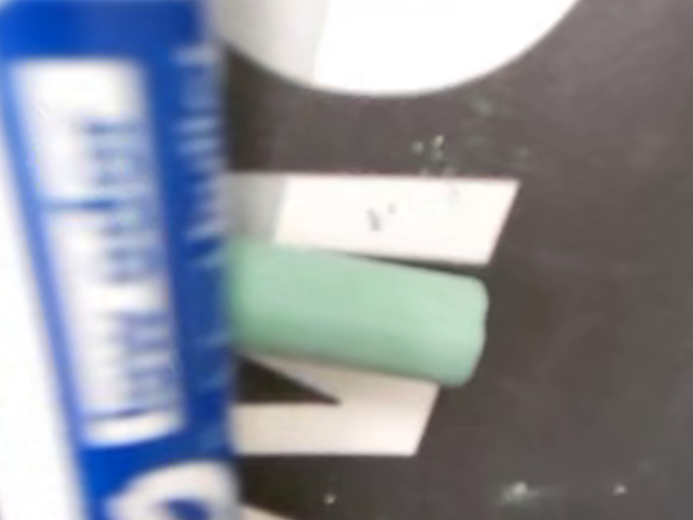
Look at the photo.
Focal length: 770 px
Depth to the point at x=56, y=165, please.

Around 4.5 cm.

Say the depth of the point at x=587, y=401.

7.9 cm from the camera.

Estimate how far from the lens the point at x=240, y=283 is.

6.1 cm, roughly.

